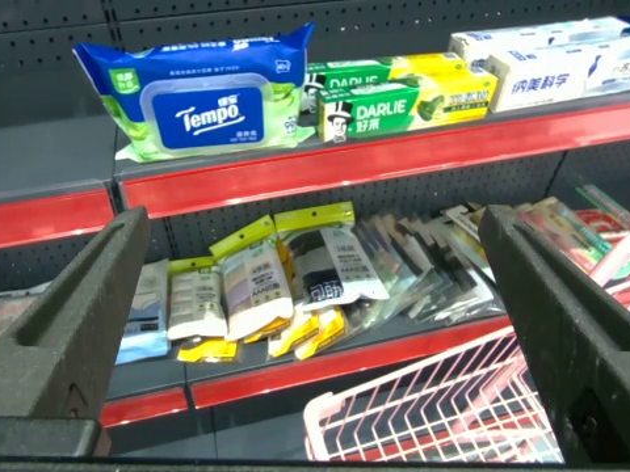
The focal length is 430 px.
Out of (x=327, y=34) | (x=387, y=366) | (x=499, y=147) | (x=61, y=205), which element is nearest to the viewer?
(x=61, y=205)

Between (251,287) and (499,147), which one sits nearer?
(499,147)

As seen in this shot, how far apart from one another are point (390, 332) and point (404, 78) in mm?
591

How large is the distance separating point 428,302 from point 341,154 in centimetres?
60.1

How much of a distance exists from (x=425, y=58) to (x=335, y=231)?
424mm

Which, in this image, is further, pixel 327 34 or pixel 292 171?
pixel 327 34

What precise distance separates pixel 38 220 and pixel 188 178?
5.76 inches

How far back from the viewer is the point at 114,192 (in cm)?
40.7

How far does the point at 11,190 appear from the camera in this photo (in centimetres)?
38.7

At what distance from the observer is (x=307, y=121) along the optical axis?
1.467ft

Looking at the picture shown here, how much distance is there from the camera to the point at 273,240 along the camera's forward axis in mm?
829

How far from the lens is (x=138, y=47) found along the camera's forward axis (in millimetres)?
585

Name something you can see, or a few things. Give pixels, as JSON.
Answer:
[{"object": "pink wire cart", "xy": [437, 420]}]

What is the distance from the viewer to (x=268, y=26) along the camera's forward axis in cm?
62.7

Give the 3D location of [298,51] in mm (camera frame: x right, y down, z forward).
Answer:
(-14, -159, 371)

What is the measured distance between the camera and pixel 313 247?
0.833m

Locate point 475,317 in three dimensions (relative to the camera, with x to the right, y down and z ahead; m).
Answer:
(0.364, 0.186, 1.001)

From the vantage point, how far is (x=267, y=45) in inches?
14.45
